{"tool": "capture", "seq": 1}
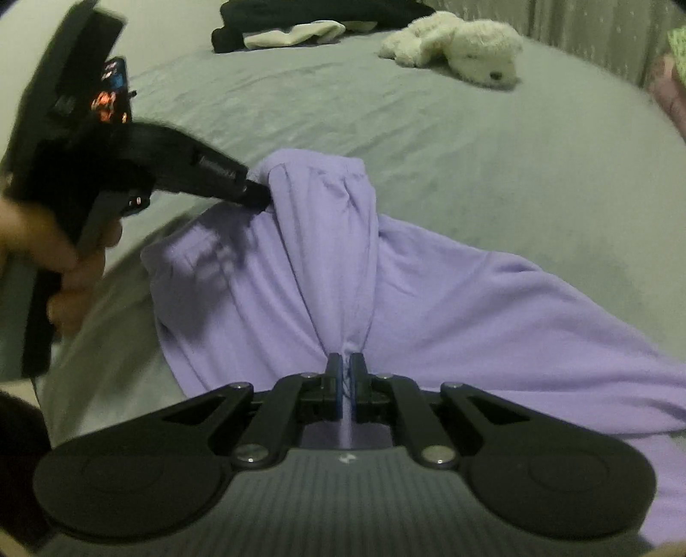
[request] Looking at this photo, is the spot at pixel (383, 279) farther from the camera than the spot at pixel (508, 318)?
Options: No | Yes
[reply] Yes
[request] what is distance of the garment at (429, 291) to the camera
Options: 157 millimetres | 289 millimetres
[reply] 157 millimetres
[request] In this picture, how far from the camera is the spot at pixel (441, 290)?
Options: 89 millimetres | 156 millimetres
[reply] 156 millimetres
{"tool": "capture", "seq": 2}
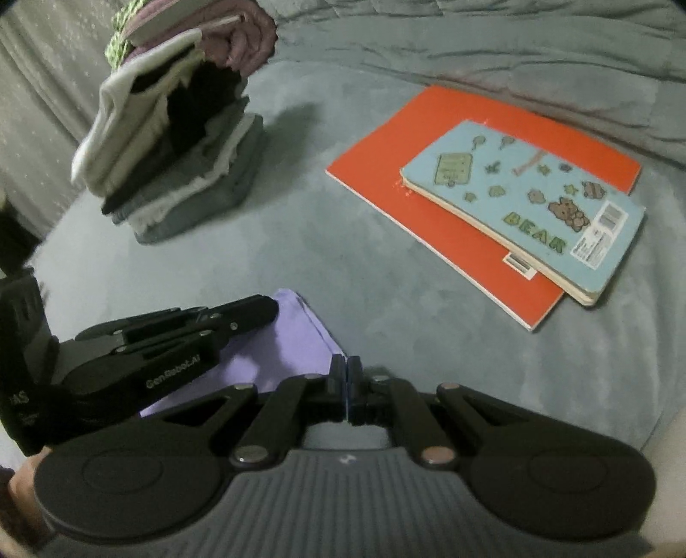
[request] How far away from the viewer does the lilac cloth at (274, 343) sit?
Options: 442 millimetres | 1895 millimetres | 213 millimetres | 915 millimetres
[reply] 213 millimetres
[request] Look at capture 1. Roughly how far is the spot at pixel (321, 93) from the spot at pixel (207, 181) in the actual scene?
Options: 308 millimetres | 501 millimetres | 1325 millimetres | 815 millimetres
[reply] 308 millimetres
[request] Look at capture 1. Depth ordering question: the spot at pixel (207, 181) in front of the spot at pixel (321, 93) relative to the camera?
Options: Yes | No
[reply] Yes
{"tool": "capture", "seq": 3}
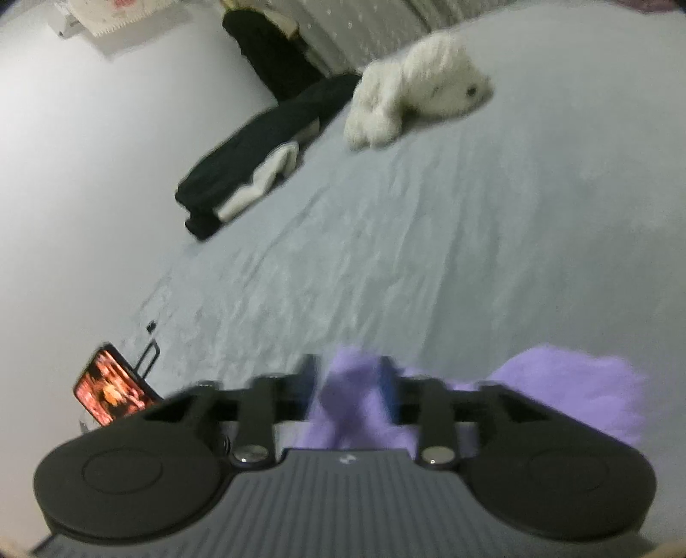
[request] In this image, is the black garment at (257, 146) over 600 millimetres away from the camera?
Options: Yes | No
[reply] Yes
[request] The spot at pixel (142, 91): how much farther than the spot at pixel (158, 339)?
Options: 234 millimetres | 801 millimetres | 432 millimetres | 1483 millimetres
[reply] 801 millimetres
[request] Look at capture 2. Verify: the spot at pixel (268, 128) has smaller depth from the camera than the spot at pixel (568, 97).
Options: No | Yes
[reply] No
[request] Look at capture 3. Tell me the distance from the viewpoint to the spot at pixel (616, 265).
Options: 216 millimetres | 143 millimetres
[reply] 143 millimetres
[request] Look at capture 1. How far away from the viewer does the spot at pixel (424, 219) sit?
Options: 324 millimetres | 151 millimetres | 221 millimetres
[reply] 221 millimetres
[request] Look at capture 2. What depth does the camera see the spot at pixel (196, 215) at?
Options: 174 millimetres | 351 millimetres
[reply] 351 millimetres
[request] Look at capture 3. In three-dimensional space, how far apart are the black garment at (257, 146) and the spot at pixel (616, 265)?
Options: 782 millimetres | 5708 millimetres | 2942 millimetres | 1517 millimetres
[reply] 782 millimetres
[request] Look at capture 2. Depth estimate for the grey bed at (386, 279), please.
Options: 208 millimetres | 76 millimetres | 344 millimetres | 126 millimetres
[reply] 208 millimetres
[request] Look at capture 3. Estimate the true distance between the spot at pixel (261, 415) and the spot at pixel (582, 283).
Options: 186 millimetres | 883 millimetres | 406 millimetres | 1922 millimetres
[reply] 186 millimetres
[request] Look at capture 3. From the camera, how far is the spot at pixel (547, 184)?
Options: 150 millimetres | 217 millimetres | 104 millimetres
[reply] 217 millimetres
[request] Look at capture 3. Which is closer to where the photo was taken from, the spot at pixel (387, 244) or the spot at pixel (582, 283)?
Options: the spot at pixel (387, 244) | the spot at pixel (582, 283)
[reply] the spot at pixel (582, 283)
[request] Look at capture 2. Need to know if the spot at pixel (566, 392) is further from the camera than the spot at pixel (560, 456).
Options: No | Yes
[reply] Yes
